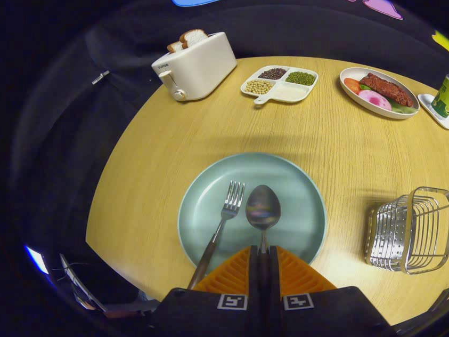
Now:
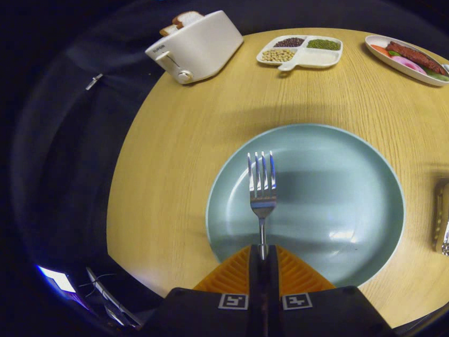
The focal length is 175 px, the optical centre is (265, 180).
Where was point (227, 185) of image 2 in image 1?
[196, 192]
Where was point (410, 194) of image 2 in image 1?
[341, 213]
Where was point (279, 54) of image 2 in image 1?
[259, 86]
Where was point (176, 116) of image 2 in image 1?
[166, 129]
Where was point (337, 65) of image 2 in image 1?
[305, 100]
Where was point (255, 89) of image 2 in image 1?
[233, 117]
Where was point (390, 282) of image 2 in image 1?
hidden
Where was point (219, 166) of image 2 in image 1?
[193, 177]
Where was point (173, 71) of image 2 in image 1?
[171, 88]
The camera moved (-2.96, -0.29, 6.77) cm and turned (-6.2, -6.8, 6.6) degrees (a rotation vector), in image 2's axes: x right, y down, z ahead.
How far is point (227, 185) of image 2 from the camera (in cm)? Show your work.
In image 1: (196, 192)
Lens distortion: too large to triangulate
Estimated depth ≈ 19.5 cm
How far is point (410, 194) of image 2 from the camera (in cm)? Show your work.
In image 1: (341, 213)
Lens distortion: too large to triangulate
Estimated depth ≈ 15.0 cm
